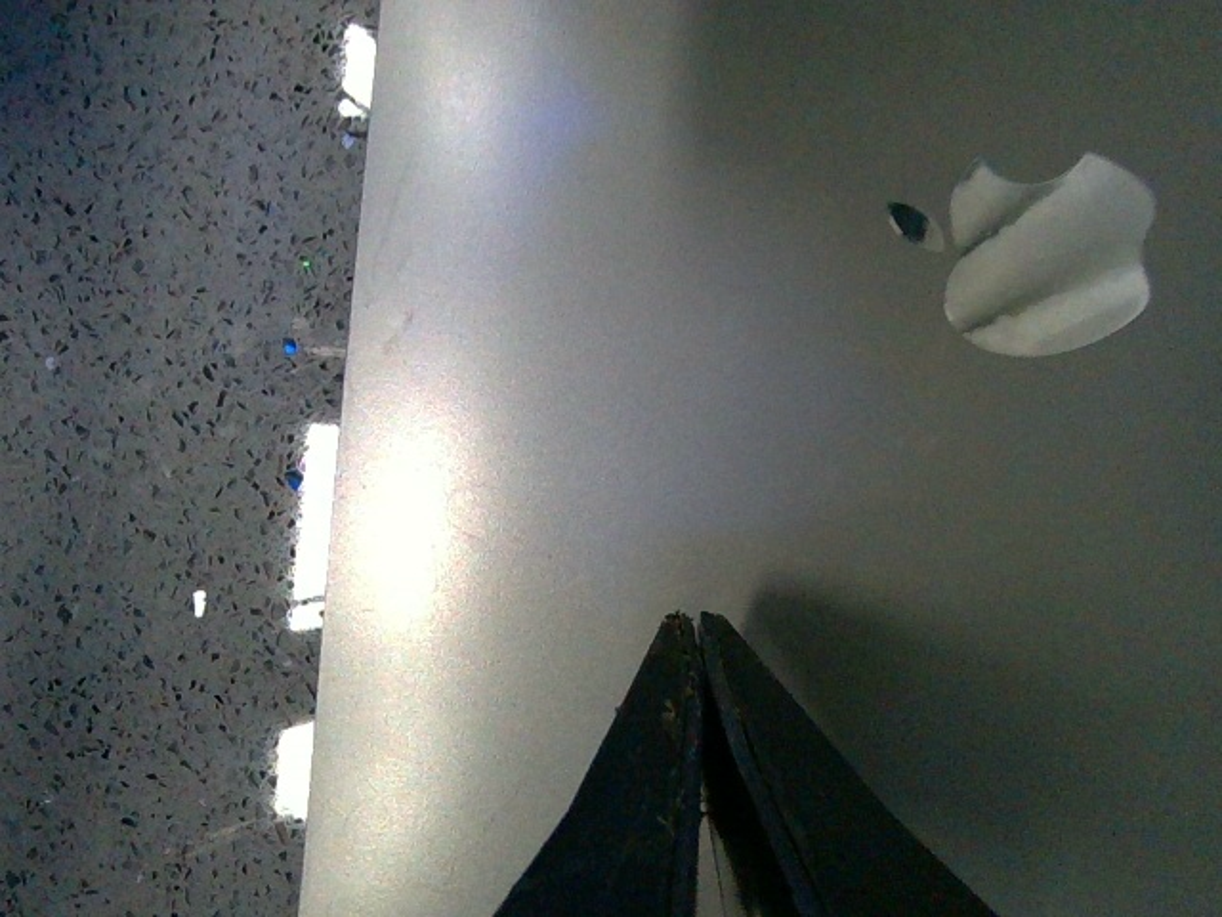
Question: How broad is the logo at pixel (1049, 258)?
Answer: 2.5cm

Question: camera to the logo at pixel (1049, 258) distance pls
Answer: 10.7cm

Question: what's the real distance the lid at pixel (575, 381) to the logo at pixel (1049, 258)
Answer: 7.0cm

